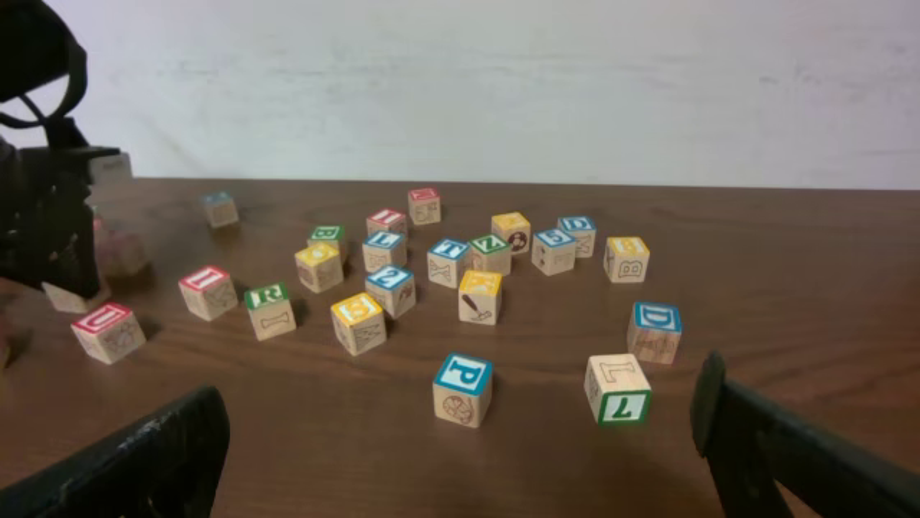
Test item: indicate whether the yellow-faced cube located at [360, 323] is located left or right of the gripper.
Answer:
left
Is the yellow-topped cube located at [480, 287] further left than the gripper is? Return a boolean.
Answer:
false
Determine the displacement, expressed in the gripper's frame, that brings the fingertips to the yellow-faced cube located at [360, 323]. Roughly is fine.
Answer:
70 millimetres to the left; 112 millimetres down; 215 millimetres forward
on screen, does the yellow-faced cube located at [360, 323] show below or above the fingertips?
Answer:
above
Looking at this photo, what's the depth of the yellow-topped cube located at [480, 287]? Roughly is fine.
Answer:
~368 millimetres
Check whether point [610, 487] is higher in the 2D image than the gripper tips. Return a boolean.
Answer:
false
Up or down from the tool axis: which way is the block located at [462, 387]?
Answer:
down
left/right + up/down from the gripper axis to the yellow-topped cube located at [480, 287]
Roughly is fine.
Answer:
18 millimetres to the right; 103 millimetres down
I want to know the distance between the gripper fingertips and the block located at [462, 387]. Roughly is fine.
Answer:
~192 millimetres
